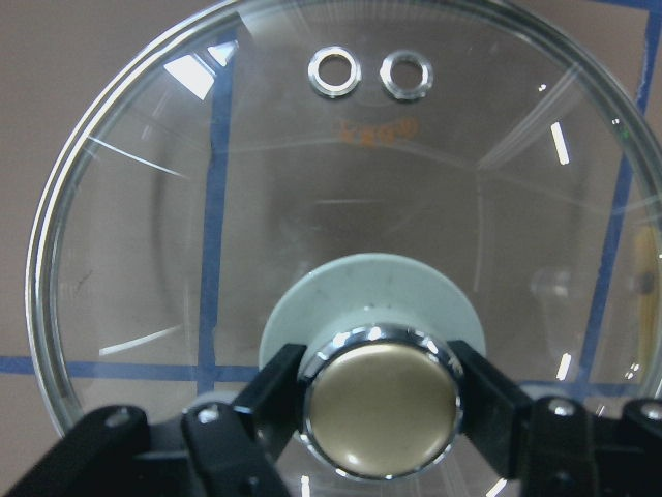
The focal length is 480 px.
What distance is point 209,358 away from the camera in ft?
0.953

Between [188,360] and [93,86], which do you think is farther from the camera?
[188,360]

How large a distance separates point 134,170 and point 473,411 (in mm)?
225

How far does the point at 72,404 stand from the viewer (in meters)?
0.185

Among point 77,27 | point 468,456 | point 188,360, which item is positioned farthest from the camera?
point 188,360

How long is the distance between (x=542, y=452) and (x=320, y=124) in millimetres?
214

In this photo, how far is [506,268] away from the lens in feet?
0.955

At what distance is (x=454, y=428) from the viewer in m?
0.123

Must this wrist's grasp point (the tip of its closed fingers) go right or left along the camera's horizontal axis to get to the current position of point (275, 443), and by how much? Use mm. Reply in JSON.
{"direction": "left", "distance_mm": 24}

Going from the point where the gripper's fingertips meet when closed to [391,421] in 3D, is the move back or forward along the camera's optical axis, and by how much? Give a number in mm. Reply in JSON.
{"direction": "back", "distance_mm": 40}

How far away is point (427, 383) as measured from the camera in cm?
11.8

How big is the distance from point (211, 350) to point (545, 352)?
0.680ft

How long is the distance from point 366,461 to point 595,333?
0.239 m

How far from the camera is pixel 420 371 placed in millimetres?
118

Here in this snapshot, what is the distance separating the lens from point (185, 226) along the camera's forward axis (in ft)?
0.899

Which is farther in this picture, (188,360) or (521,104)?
(188,360)

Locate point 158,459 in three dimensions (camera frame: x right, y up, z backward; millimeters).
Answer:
(-34, -41, -92)

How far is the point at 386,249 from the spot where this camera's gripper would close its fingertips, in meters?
0.131

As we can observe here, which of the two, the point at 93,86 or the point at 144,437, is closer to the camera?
the point at 144,437

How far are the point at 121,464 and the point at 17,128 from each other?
23.8cm

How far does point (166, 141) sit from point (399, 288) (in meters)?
0.183

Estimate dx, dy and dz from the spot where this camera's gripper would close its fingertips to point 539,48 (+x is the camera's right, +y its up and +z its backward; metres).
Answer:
(0.062, 0.111, -0.018)

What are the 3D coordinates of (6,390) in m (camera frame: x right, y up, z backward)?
(-0.195, -0.085, -0.282)

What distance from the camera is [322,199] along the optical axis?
275 mm

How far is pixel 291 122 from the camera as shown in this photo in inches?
10.46

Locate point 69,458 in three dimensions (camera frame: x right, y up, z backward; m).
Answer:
(-0.049, -0.039, -0.088)

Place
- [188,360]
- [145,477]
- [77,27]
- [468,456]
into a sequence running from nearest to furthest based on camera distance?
[145,477] → [468,456] → [77,27] → [188,360]
